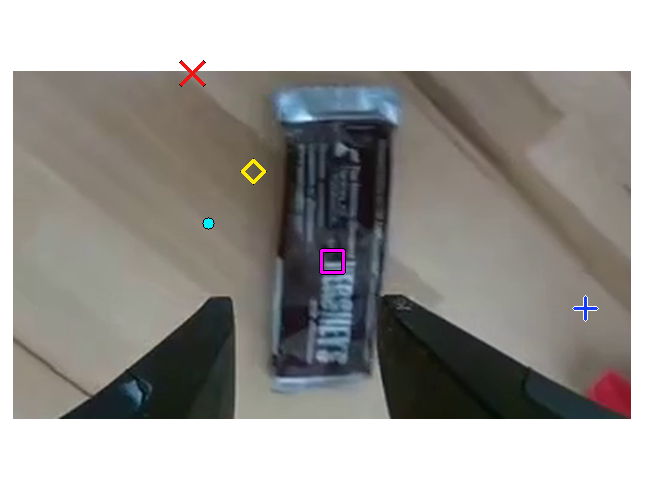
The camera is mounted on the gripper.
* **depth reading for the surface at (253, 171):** 0.157 m.
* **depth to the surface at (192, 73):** 0.147 m.
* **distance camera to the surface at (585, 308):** 0.179 m.
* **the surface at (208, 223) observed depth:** 0.161 m.
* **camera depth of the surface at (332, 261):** 0.156 m.
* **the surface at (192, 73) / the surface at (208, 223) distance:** 0.040 m.
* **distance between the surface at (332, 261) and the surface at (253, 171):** 0.032 m.
